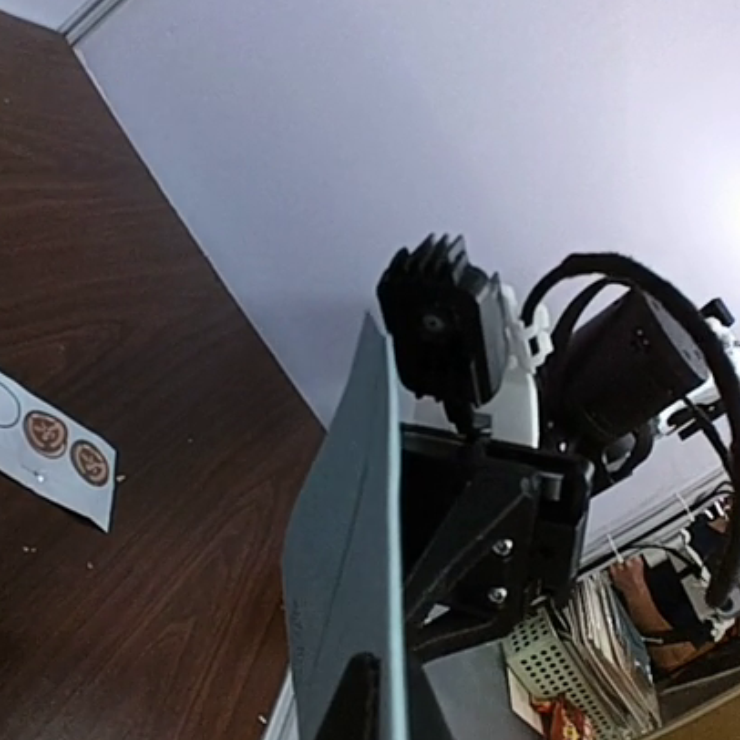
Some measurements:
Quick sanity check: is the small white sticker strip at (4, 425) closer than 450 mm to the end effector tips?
Yes
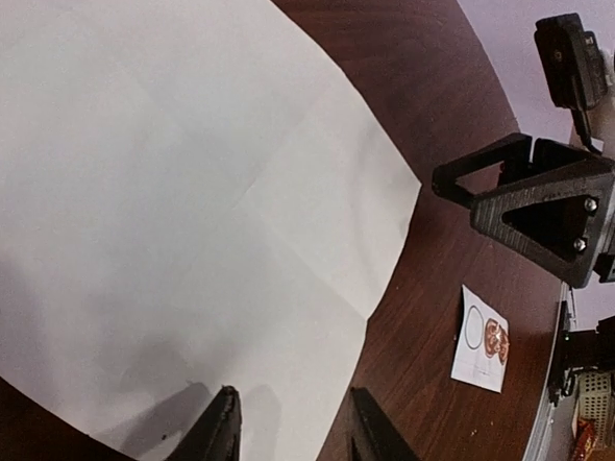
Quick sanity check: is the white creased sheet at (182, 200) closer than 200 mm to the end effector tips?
Yes
